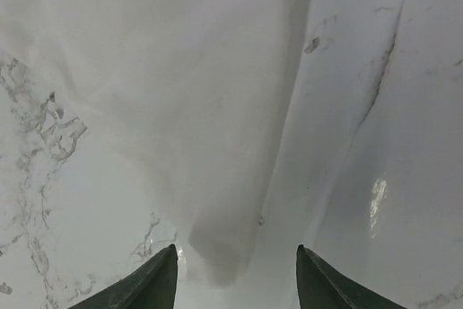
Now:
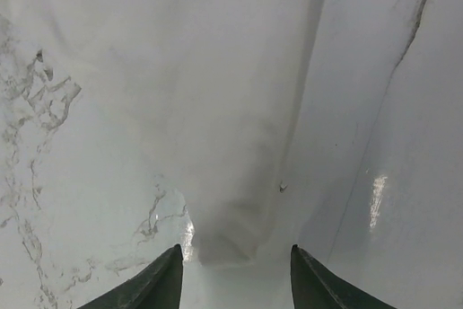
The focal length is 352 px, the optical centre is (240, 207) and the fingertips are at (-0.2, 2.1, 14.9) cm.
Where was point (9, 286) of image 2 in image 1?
[18, 294]
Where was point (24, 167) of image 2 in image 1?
[35, 191]
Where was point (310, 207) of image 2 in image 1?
[284, 240]
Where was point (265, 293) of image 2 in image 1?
out of view
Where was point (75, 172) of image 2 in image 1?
[81, 199]
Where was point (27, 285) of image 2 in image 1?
[34, 294]
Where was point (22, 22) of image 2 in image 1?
[38, 68]
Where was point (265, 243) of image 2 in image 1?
[246, 269]
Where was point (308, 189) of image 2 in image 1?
[283, 224]
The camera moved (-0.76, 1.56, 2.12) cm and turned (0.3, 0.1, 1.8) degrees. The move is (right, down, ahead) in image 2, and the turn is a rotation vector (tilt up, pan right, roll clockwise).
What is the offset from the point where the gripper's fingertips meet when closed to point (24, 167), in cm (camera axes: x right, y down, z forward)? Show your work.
Same point in image 1: (35, 191)
Lens distortion: small
Corrected for the turn = (35, 191) rotated by (-0.3, -0.1, -1.8) degrees = (34, 199)
Disparity in y = 199 - 167 = 32 px
Pixels from centre = 199 - 207 = -8 px
Depth = (focal length * move down - pixels from centre * move ahead) / disparity = (352 * 1.56 - (-8) * 2.12) / 32 = (549.12 - (-16.96)) / 32 = 566.08 / 32 = 17.7 cm
Right of the camera = (x - centre x) * depth / focal length = (24 - 240) * 17.7 / 352 = -10.9 cm
Down from the camera = (y - centre y) * depth / focal length = (167 - 207) * 17.7 / 352 = -2.0 cm
Offset = (right, down, depth) - fingertips = (-10.9, -2.0, 17.7) - (-0.2, 2.1, 14.9) = (-10.7, -4.1, 2.8) cm
Between the fingers? no
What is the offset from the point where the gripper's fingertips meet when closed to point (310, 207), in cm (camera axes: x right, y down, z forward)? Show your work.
Same point in image 1: (284, 240)
Lens distortion: small
Corrected for the turn = (284, 240) rotated by (-0.3, -0.1, -1.8) degrees = (284, 240)
Disparity in y = 240 - 207 = 33 px
Pixels from centre = 240 - 207 = 33 px
Depth = (focal length * move down - pixels from centre * move ahead) / disparity = (352 * 1.56 - 33 * 2.12) / 33 = (549.12 - 69.96) / 33 = 479.16 / 33 = 14.5 cm
Right of the camera = (x - centre x) * depth / focal length = (310 - 240) * 14.5 / 352 = 2.9 cm
Down from the camera = (y - centre y) * depth / focal length = (207 - 207) * 14.5 / 352 = 0.0 cm
Offset = (right, down, depth) - fingertips = (2.9, 0.0, 14.5) - (-0.2, 2.1, 14.9) = (3.1, -2.1, -0.4) cm
Between the fingers? maybe
